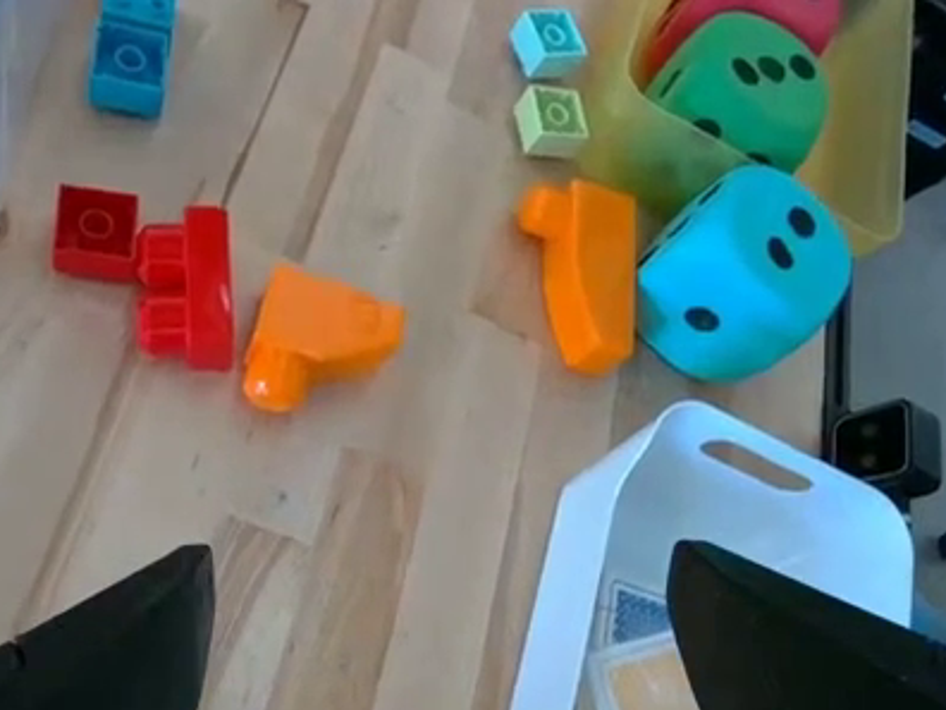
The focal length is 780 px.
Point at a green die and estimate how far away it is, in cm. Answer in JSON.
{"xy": [739, 82], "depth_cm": 39.5}
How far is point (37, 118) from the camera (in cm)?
34.8
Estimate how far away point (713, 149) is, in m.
0.402
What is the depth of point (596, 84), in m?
0.436
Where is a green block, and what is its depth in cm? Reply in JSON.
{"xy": [548, 111], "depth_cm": 42.7}
